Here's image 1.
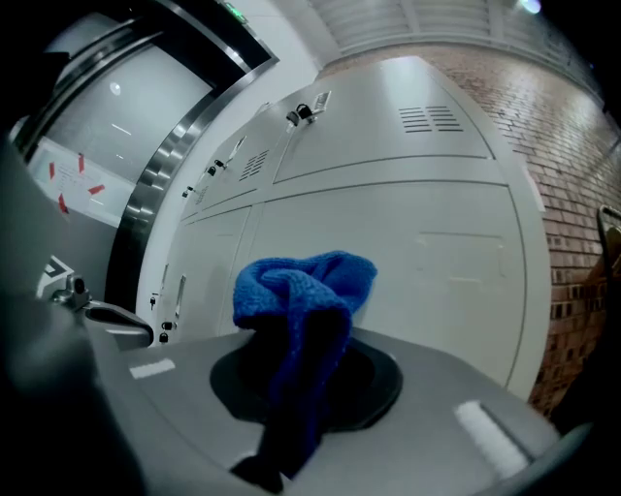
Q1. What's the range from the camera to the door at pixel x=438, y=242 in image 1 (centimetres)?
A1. 8.4 centimeters

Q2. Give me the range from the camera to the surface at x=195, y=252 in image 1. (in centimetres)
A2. 28.4 centimeters

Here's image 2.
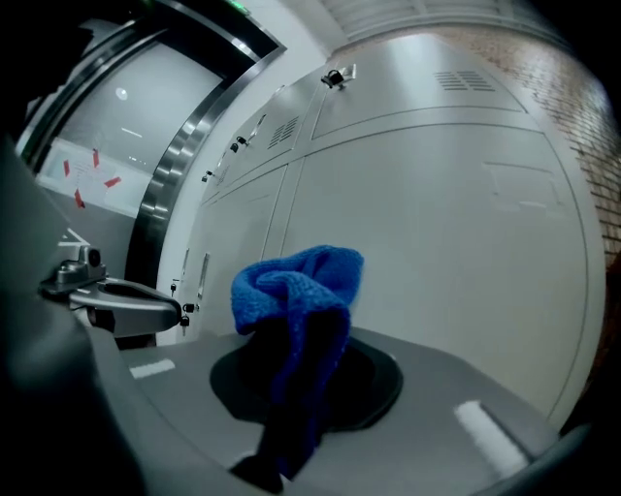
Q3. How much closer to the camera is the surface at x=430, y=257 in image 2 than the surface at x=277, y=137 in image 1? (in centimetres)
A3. 18.1 centimeters

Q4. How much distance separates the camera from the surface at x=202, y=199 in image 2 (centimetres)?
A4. 53.1 centimeters

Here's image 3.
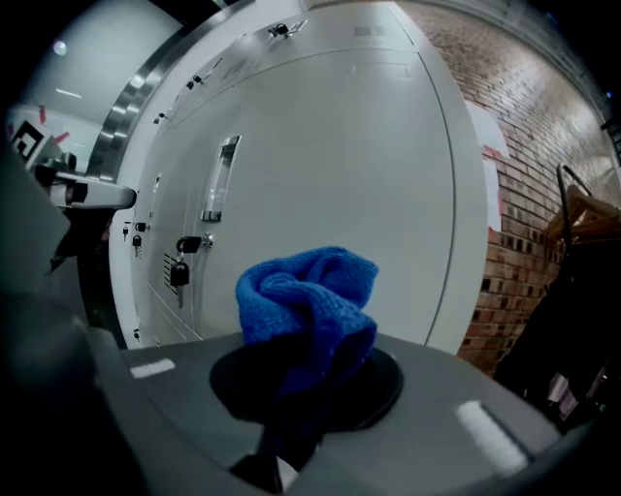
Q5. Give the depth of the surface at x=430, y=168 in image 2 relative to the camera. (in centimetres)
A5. 8.4 centimeters

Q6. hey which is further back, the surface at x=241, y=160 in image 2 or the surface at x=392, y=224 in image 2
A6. the surface at x=241, y=160 in image 2

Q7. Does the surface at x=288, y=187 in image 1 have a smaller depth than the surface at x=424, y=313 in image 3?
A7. no

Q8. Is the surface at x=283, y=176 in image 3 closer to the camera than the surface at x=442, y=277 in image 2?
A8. no

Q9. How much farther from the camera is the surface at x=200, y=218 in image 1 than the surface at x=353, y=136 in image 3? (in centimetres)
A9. 23.8 centimeters

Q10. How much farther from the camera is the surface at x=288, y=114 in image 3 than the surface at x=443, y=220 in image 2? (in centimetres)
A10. 4.4 centimeters

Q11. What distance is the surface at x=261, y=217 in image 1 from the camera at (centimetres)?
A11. 18.7 centimeters

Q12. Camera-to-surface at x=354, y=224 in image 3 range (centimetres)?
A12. 9.9 centimeters

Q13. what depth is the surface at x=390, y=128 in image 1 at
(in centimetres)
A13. 13.1 centimeters

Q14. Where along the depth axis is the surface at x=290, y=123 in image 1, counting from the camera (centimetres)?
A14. 25.5 centimeters

